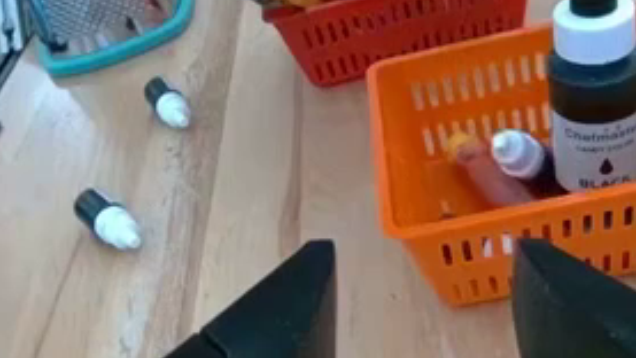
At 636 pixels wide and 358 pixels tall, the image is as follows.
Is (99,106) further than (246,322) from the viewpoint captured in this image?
Yes

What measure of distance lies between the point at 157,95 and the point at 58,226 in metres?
0.098

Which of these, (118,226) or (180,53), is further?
(180,53)

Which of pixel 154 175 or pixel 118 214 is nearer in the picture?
pixel 118 214

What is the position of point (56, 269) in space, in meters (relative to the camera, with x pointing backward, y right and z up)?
(-0.378, -0.130, -0.045)

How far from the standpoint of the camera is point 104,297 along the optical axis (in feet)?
1.162

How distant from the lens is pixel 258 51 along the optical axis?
493mm

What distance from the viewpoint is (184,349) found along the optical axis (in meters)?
0.072

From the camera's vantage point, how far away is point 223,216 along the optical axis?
37.5cm

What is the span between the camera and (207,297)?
1.102 ft

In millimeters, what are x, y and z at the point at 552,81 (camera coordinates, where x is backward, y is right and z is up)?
(-260, 84, 35)

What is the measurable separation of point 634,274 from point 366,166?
5.64 inches

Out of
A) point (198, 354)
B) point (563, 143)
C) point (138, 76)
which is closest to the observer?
point (198, 354)

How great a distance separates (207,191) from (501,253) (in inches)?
7.17

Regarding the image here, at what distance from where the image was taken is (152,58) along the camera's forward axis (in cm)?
52.5

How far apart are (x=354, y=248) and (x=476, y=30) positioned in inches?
6.28

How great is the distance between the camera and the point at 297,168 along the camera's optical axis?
38.8 centimetres

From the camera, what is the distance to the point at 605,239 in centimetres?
25.7

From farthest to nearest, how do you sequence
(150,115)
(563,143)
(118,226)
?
(150,115) → (118,226) → (563,143)

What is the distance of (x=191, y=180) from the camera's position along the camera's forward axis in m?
0.404

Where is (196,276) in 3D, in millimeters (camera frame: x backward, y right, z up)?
(-348, -56, -45)

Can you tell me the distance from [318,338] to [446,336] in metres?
0.212

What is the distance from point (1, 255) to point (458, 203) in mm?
242
